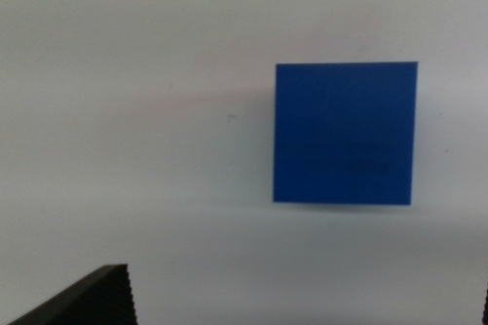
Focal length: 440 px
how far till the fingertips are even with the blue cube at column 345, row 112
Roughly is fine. 0.05 m
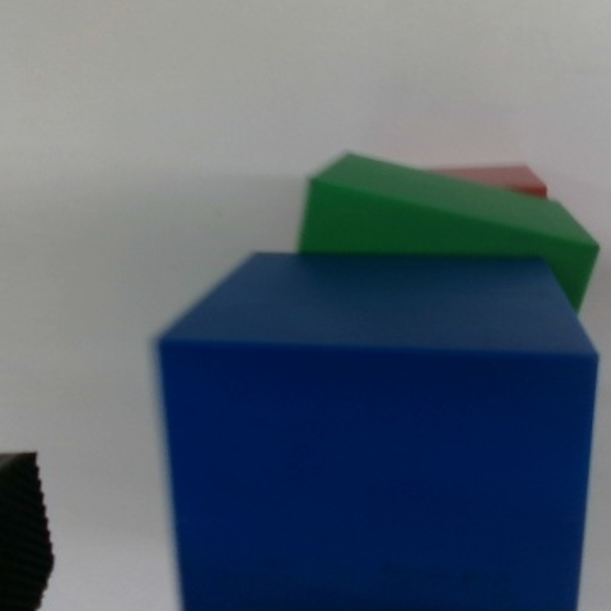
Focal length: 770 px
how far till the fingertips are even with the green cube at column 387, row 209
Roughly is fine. 0.06 m
